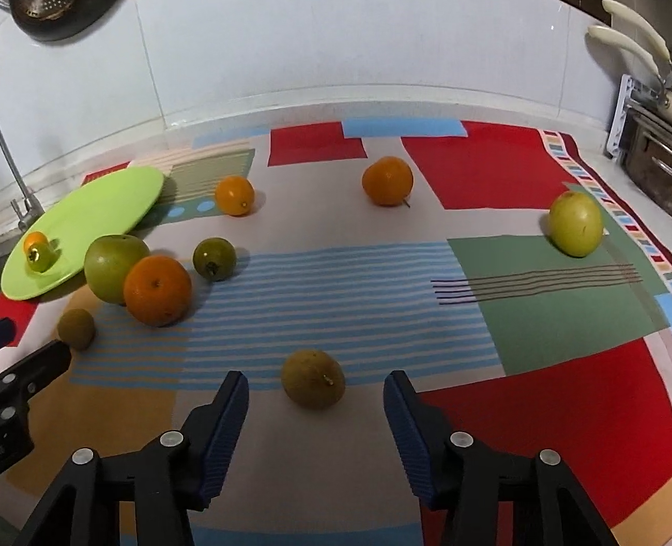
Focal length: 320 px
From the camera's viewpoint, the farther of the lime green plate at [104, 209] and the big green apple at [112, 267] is the lime green plate.
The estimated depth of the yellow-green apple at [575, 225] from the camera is 7.2 in.
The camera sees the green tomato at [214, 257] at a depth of 7.3 in.
